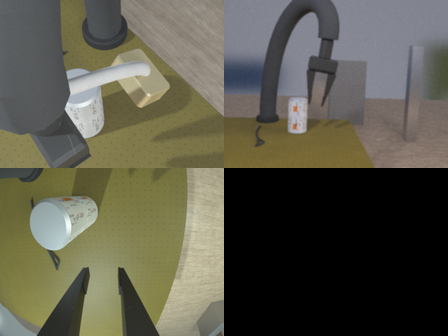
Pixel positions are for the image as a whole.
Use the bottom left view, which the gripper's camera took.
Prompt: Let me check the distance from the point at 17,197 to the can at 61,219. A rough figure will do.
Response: around 27 cm

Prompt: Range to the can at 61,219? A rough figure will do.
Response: around 11 cm

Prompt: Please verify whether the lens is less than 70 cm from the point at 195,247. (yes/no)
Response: no

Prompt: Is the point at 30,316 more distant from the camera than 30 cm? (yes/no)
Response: yes

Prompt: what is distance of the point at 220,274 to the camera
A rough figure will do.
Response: around 90 cm

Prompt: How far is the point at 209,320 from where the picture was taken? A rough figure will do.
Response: around 102 cm

